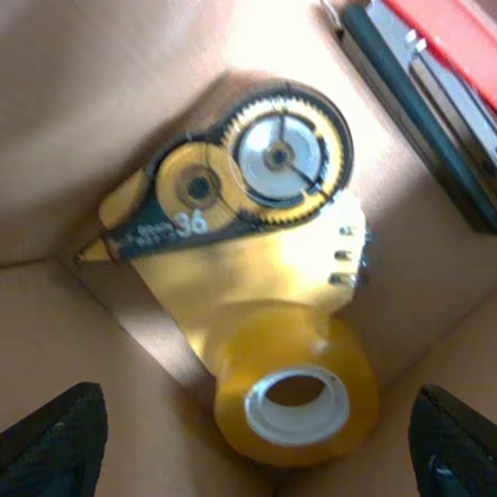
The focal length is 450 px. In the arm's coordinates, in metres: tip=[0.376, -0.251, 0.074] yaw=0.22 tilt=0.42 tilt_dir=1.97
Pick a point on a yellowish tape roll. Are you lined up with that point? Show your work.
Yellowish tape roll: pixel (296, 401)
Where the gripper would land: (263, 348)
Gap right in the image ~ 0.011 m
Gap up in the image ~ -0.021 m
Image right, in the arm's axes = (cos(yaw), sin(yaw)) = (cos(0.22), sin(0.22)) = (0.976, 0.218)
Image up, in the arm's axes = (-sin(yaw), cos(yaw)) = (-0.218, 0.976)
Move = gap right * image right + gap up * image up = 0.011 * (0.976, 0.218) + (-0.021) * (-0.218, 0.976) = (0.015, -0.018) m
Goal = tip + move = (0.376, -0.251) + (0.015, -0.018) = (0.391, -0.269) m
Length of the move = sqrt(0.015**2 + (-0.018)**2) = 0.023 m
Lined up (within 0.02 m)? 0.023 >= 0.02, so no
